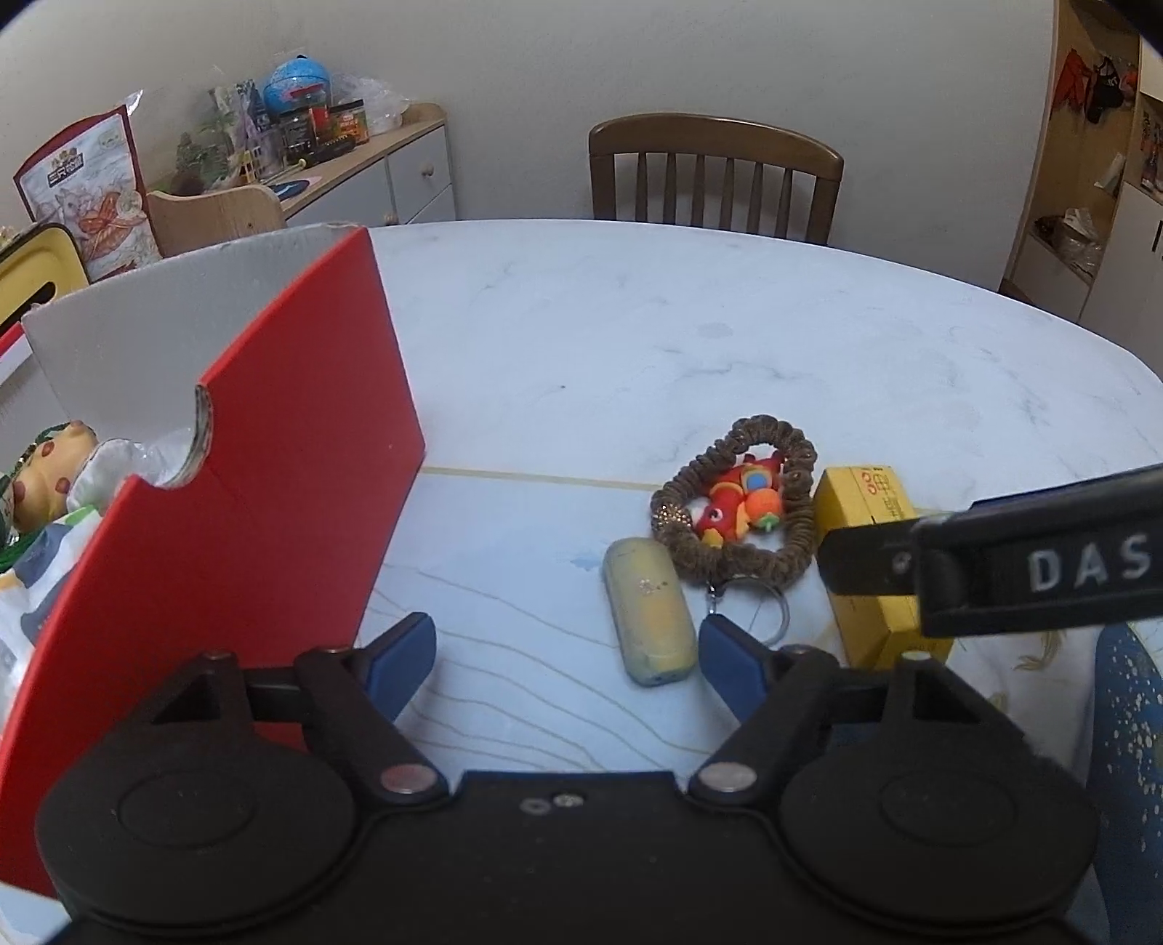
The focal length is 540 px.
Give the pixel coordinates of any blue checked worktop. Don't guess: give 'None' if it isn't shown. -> None
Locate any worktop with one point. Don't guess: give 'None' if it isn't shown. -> (655, 328)
